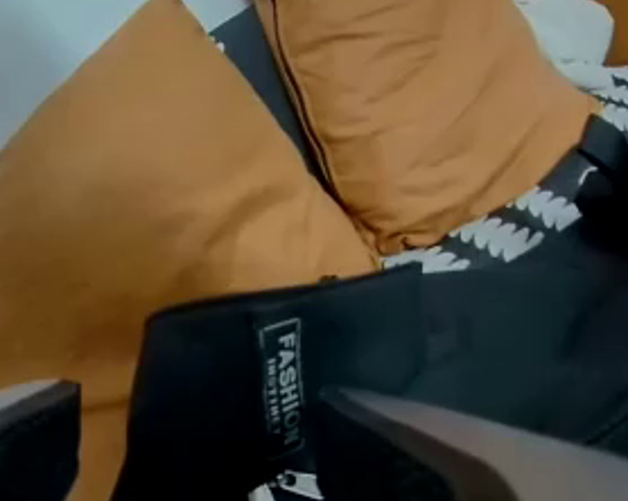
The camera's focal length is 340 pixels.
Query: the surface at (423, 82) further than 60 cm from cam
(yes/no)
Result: no
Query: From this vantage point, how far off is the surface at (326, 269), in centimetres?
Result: about 33.3 cm
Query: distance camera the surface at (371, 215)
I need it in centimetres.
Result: about 37.5 cm
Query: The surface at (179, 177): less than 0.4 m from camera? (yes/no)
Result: yes
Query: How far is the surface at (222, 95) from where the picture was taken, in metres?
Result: about 0.275 m
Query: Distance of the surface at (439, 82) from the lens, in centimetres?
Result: about 35.6 cm
